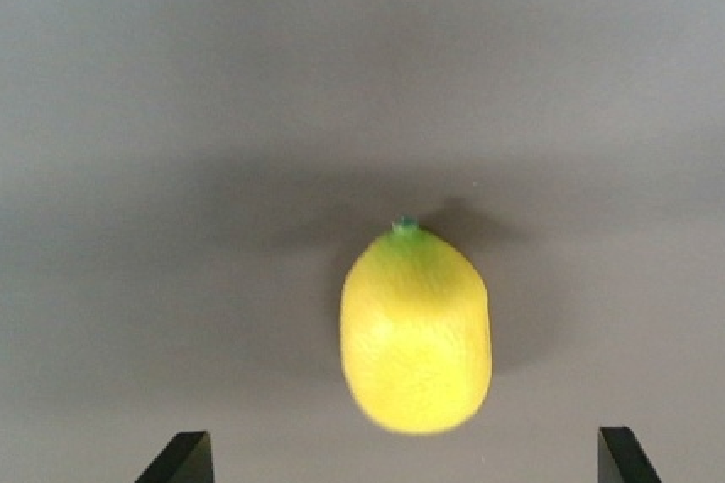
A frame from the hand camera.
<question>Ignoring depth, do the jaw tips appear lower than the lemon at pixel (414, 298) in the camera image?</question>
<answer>Yes.</answer>
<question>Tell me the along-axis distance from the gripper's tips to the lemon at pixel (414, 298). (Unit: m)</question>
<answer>0.077 meters.</answer>
